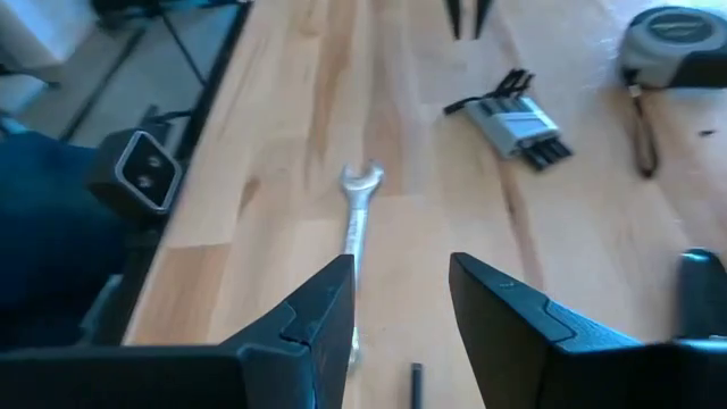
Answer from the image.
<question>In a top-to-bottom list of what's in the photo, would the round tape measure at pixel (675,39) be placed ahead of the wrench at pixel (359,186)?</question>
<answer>yes</answer>
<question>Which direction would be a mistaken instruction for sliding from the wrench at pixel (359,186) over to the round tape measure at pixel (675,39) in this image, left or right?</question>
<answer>left</answer>
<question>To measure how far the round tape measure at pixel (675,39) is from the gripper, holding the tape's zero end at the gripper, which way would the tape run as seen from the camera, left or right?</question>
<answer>right</answer>
